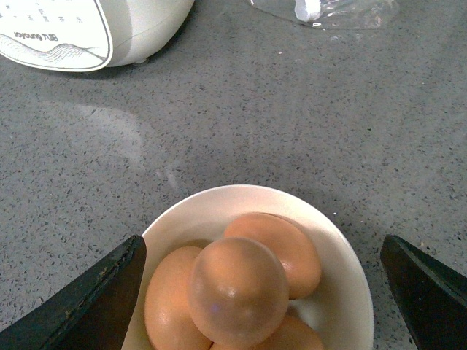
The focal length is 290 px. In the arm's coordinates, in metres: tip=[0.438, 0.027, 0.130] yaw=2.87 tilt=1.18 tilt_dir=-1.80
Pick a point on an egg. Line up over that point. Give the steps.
Egg: pixel (295, 251)
Going straight down, the gripper lands at: (257, 250)
Gap right in the image ~ 0.019 m
Gap up in the image ~ 0.017 m
Image right, in the arm's axes = (cos(yaw), sin(yaw)) = (cos(2.87), sin(2.87)) = (-0.963, 0.268)
Image up, in the arm's axes = (-sin(yaw), cos(yaw)) = (-0.268, -0.963)
Move = gap right * image right + gap up * image up = 0.019 * (-0.963, 0.268) + 0.017 * (-0.268, -0.963) = (-0.023, -0.011) m
New position = tip + move = (0.438, 0.027) + (-0.023, -0.011) = (0.415, 0.016) m
Distance to move = sqrt((-0.023)**2 + (-0.011)**2) = 0.025 m
Lined up already (within 0.02 m)? 0.025 >= 0.02, so no
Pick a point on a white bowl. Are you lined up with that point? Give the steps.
White bowl: pixel (185, 219)
Going straight down, the gripper lands at: (257, 250)
Gap right in the image ~ -0.039 m
Gap up in the image ~ 0.037 m
Image right, in the arm's axes = (cos(yaw), sin(yaw)) = (cos(2.87), sin(2.87)) = (-0.963, 0.268)
Image up, in the arm's axes = (-sin(yaw), cos(yaw)) = (-0.268, -0.963)
Move = gap right * image right + gap up * image up = -0.039 * (-0.963, 0.268) + 0.037 * (-0.268, -0.963) = (0.028, -0.046) m
New position = tip + move = (0.438, 0.027) + (0.028, -0.046) = (0.466, -0.019) m
Distance to move = sqrt(0.028**2 + (-0.046)**2) = 0.054 m
Lined up (within 0.02 m)? 0.054 >= 0.02, so no
